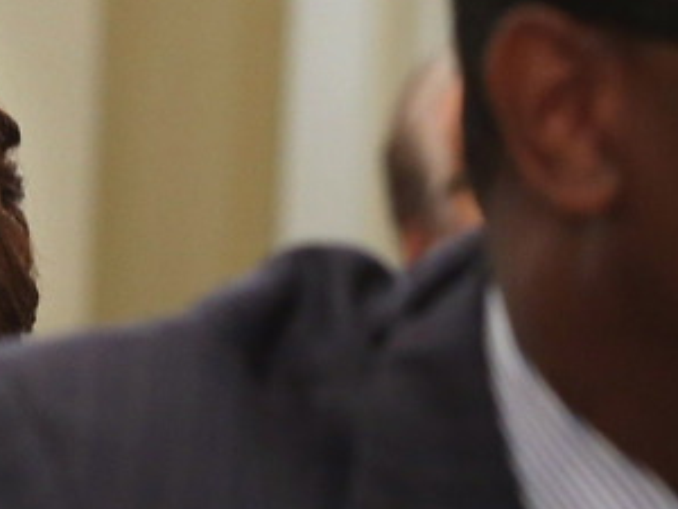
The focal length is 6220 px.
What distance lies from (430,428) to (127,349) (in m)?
0.21

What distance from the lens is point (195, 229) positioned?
31.9 feet

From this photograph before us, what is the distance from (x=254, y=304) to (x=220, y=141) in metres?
6.15

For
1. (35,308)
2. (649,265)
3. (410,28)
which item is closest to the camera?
(649,265)

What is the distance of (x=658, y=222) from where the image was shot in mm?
3247

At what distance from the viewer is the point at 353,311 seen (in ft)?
11.9

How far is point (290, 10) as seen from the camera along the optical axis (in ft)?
30.9

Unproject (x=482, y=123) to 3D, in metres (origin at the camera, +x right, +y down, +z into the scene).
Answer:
(0.08, -0.07, 3.51)

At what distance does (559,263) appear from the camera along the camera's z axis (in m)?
3.37

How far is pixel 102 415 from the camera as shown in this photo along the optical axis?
11.2 ft

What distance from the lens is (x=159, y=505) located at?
131 inches

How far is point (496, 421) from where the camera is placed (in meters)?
3.39

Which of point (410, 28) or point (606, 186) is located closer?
point (606, 186)

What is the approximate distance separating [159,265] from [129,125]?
231 millimetres

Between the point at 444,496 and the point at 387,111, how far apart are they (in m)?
6.04

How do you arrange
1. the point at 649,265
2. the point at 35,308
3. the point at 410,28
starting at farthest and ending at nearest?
1. the point at 410,28
2. the point at 35,308
3. the point at 649,265

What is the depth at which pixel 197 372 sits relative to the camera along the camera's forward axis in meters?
3.45

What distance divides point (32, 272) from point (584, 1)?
2435 millimetres

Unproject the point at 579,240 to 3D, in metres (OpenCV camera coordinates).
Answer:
(0.13, -0.01, 3.34)

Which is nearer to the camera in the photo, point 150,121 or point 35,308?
point 35,308

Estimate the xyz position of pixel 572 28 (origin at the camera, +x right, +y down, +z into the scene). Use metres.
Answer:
(0.12, -0.12, 3.30)

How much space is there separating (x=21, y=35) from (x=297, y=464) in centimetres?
651

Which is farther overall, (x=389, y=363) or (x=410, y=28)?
(x=410, y=28)
